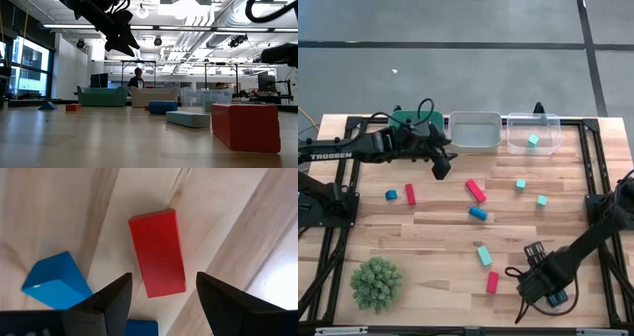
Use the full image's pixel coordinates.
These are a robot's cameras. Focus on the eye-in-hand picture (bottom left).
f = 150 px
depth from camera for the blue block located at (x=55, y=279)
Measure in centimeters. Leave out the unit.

9.9

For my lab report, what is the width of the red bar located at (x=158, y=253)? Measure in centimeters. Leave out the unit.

2.9

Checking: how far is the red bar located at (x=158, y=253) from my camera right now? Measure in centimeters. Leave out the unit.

10.0

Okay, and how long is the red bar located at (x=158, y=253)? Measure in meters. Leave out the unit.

0.061

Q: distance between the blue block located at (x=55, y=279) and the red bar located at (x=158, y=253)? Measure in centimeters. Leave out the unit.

7.0

